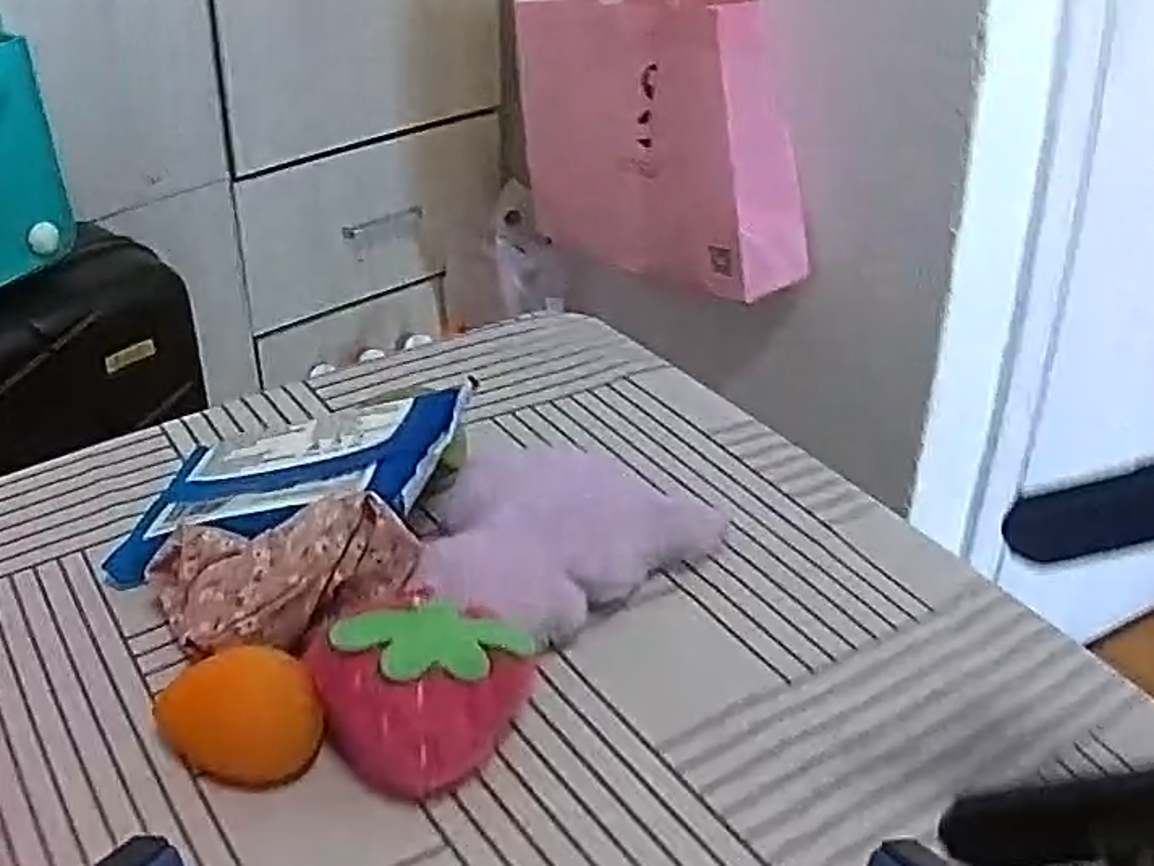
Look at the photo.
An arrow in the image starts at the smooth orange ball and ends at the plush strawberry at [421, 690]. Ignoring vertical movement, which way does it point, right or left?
right
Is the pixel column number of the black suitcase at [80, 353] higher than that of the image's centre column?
no
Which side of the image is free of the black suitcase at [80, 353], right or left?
right
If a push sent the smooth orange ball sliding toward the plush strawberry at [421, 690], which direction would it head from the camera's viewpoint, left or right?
right
